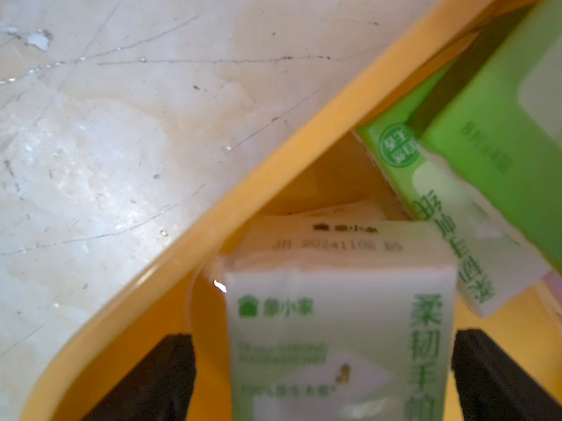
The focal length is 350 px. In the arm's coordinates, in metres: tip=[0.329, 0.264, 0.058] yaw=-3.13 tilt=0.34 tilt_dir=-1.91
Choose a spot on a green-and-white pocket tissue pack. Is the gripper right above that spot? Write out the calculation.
Green-and-white pocket tissue pack: at (339, 288)
Where the gripper would land: (320, 362)
Gap right in the picture ≈ 0.002 m
Gap up in the picture ≈ 0.027 m
Picture right, in the arm's axes = (cos(yaw), sin(yaw)) = (cos(-3.13), sin(-3.13)) = (-1.000, -0.012)
Picture up, in the arm's axes = (-sin(yaw), cos(yaw)) = (0.012, -1.000)
Move = gap right * picture right + gap up * picture up = 0.002 * (-1.000, -0.012) + 0.027 * (0.012, -1.000) = (-0.002, -0.027) m
Goal = tip + move = (0.329, 0.264) + (-0.002, -0.027) = (0.327, 0.237) m
Distance to move = sqrt((-0.002)^2 + (-0.027)^2) = 0.027 m
Lined up (within 0.02 m)? 0.027 >= 0.02, so no
